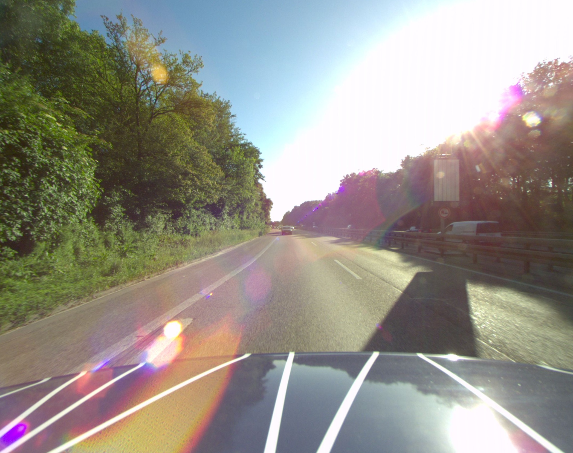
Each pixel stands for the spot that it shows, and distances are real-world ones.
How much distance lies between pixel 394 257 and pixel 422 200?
93.9 ft

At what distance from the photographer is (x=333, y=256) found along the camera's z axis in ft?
42.9

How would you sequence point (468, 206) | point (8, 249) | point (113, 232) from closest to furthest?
point (8, 249) < point (113, 232) < point (468, 206)

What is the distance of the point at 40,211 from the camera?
779cm

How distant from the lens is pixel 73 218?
9.30m

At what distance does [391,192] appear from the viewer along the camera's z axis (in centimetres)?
5261

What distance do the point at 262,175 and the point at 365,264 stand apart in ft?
103

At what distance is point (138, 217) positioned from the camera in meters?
14.7

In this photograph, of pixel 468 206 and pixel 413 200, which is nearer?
pixel 468 206

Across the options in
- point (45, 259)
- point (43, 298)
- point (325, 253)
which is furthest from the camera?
point (325, 253)

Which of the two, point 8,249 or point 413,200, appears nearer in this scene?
point 8,249

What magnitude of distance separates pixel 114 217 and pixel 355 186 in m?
71.3

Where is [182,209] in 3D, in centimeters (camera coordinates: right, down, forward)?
(-853, -142, 2087)

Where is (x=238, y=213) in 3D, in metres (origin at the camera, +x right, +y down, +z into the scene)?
(-8.45, -2.25, 44.58)

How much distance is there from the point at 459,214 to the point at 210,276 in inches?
1424

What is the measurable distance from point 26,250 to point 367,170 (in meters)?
81.3

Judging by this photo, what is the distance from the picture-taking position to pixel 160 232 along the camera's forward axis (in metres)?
16.2

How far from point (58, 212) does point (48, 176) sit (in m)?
1.24

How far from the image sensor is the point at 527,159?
22392 mm

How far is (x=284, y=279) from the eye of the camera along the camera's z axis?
310 inches

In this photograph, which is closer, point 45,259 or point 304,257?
point 45,259

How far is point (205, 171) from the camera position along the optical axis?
1647 cm

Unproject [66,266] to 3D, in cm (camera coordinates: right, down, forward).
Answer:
(-708, 129, 823)
